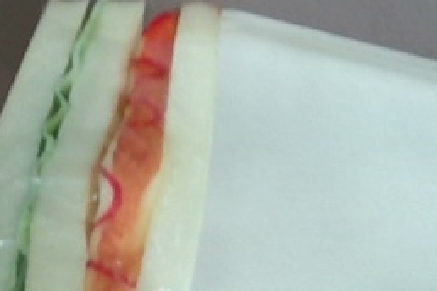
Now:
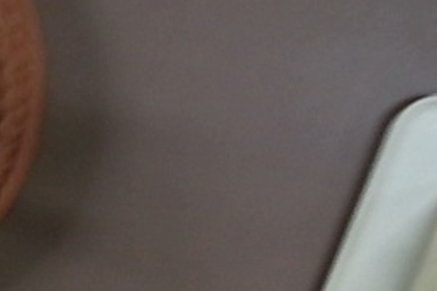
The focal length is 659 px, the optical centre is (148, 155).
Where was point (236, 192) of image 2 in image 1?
out of view
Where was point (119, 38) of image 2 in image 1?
out of view
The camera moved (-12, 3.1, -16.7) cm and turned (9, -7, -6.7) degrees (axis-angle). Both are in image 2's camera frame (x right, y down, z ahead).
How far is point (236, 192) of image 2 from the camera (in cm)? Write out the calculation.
In image 1: out of view, so can't triangulate
Depth ≈ 43.5 cm
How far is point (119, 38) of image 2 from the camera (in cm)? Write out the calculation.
In image 1: out of view, so can't triangulate
Depth ≈ 43.2 cm
